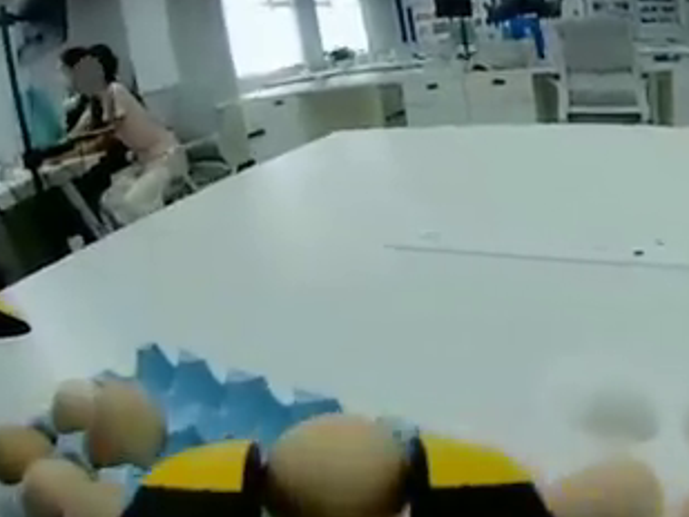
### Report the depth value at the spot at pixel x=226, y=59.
171.7 in

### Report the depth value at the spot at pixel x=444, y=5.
193.6 in

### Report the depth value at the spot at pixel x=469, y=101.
96.8 in

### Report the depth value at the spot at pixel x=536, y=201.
19.9 in

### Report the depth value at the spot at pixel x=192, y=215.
27.3 in

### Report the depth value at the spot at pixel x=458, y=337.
12.3 in

